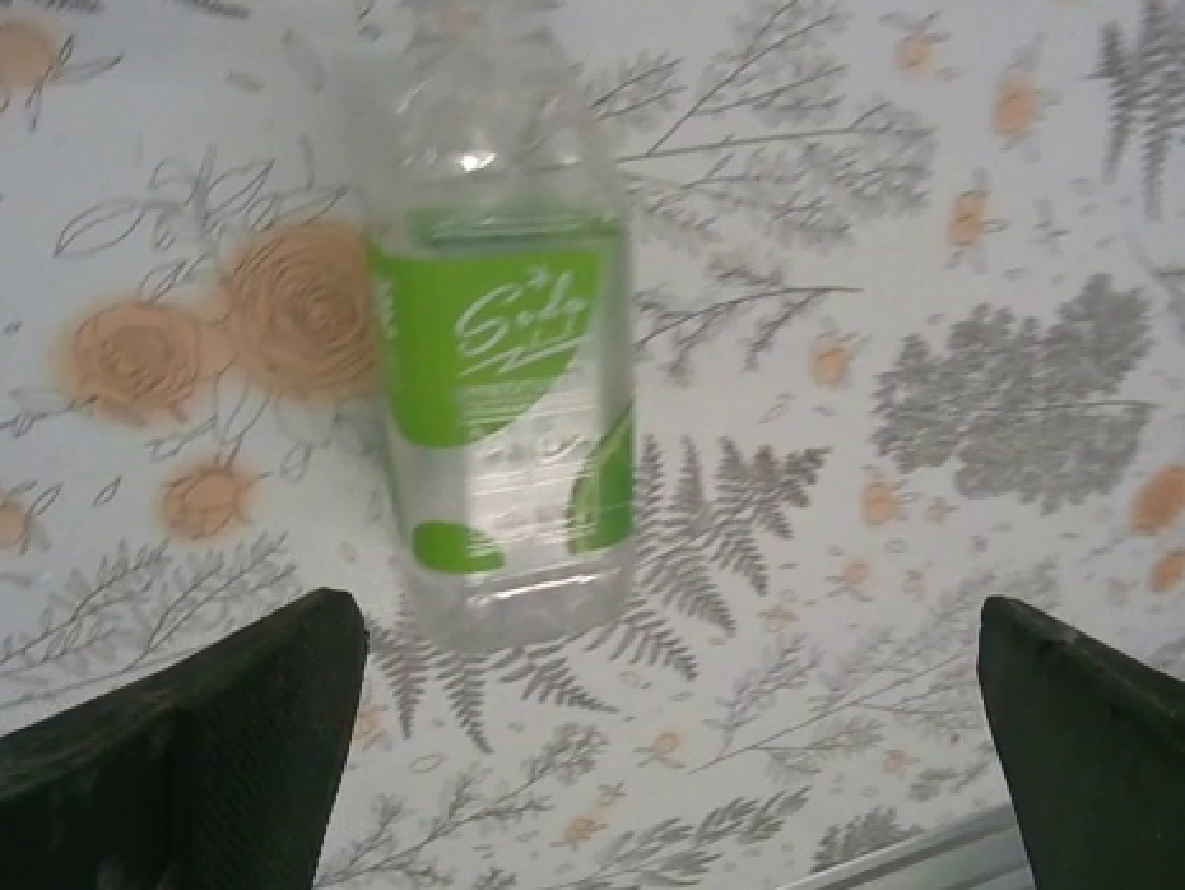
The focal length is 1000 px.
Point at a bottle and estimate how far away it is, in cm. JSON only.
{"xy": [518, 172], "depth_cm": 25.3}
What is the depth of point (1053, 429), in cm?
36.4
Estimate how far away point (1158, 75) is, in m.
0.321
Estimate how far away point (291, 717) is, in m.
0.123
